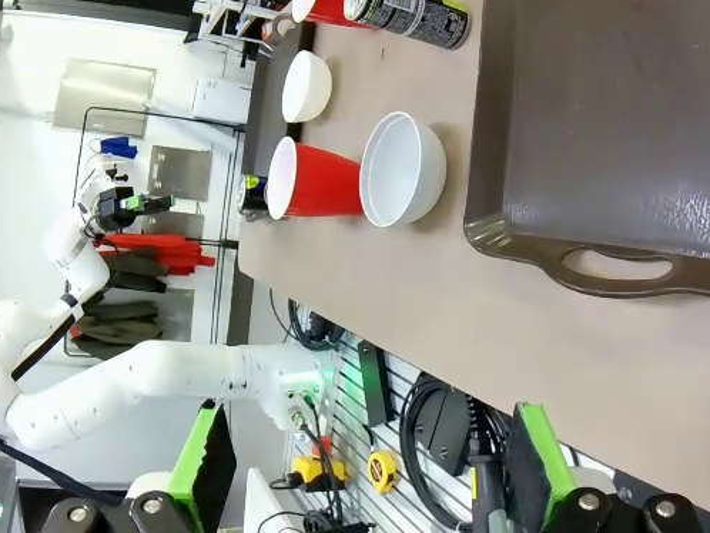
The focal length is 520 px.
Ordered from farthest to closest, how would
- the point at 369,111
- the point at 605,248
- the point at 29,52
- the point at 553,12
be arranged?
1. the point at 29,52
2. the point at 369,111
3. the point at 553,12
4. the point at 605,248

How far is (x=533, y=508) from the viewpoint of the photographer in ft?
0.356

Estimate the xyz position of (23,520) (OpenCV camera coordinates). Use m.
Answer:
(-2.869, 2.181, 3.435)

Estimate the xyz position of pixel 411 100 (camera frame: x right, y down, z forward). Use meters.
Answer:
(0.062, -0.184, 0.551)

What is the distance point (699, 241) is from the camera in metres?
0.253

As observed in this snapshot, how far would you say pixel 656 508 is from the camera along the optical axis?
85mm

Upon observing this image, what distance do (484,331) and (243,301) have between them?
3.937 metres

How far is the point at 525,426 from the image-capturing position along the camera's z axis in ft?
0.400

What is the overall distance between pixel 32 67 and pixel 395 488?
4.349 metres

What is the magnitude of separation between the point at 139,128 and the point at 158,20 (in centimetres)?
97.4

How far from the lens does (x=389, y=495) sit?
79.2cm

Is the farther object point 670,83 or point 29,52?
point 29,52

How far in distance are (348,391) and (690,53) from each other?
808mm

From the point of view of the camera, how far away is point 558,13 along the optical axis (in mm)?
354

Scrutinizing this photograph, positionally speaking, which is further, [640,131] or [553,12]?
[553,12]

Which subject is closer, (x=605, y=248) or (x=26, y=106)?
(x=605, y=248)

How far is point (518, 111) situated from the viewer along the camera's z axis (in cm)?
39.6

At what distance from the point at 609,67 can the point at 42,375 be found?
185.05 inches

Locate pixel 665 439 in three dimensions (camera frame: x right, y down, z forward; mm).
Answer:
(188, 105, 263)

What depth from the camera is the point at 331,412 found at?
0.983 m

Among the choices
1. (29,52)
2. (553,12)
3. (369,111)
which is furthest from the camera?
(29,52)

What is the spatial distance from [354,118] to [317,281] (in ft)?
0.778

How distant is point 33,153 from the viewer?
11.843 feet
